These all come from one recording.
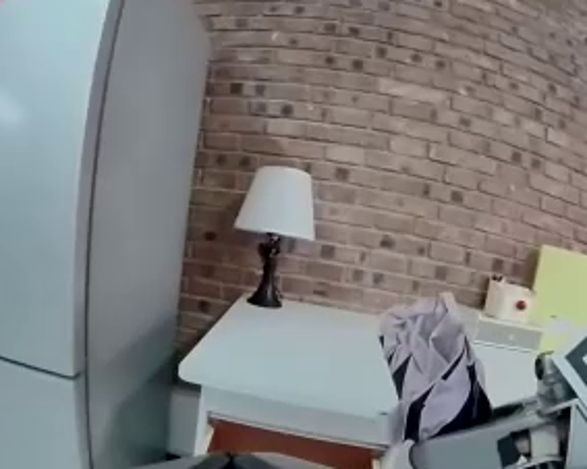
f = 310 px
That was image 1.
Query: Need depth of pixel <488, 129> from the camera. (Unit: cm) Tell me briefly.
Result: Maybe 99.3 centimetres.
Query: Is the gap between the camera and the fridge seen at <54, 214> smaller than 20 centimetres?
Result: no
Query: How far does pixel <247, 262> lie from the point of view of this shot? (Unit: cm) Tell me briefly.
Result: Maybe 98.1 centimetres.
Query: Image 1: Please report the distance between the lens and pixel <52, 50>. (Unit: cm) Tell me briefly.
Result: 36.3 centimetres or so.
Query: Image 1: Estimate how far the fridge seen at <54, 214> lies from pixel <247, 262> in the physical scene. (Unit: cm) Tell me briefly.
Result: 65.8 centimetres
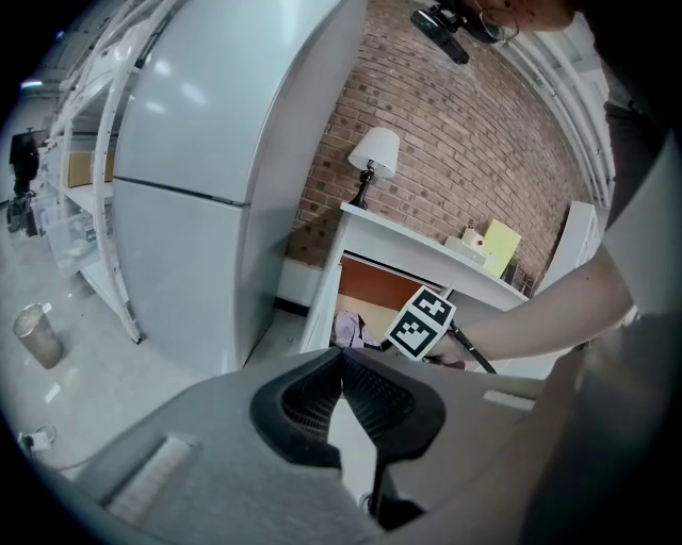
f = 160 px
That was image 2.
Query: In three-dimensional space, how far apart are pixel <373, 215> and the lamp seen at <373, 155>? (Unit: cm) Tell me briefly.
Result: Close to 46.4 centimetres.
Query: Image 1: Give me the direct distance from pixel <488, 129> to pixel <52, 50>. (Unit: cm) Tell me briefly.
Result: Somewhere around 115.8 centimetres.
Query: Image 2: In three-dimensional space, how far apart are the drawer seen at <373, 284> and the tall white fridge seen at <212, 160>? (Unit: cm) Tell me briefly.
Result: Just about 44.8 centimetres.
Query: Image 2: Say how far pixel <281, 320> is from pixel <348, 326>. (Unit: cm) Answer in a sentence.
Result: It comes to 77.4 centimetres.
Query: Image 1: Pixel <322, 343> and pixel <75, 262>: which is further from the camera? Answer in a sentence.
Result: I think pixel <322, 343>.
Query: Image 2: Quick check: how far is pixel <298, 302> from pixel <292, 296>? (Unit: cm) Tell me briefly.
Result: Around 6.1 centimetres.
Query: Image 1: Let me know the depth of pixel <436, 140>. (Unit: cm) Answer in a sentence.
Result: The depth is 99.0 centimetres.
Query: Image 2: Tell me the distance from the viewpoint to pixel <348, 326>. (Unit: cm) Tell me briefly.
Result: 32.0 centimetres.
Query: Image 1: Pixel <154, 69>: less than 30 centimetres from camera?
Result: no
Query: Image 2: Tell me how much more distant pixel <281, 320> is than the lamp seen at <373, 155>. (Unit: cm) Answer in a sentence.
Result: Pixel <281, 320> sits 40.7 centimetres further back.
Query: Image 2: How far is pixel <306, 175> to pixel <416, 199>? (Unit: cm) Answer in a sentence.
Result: I'd say 59.3 centimetres.
